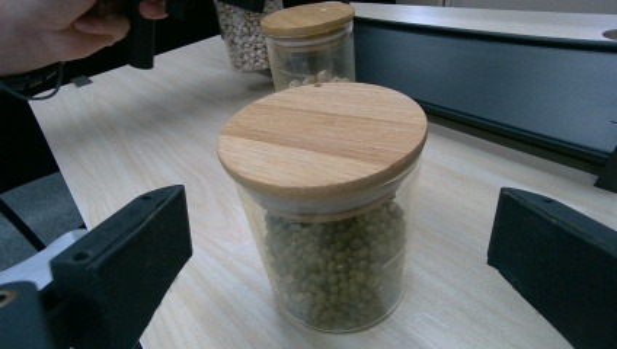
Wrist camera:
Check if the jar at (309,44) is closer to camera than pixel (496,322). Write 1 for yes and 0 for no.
0

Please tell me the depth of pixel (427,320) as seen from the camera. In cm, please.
16.2

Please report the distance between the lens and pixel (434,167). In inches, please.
10.1

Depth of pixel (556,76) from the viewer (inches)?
12.2

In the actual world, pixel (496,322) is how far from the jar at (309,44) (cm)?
21.7

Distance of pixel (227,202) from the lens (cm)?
25.5

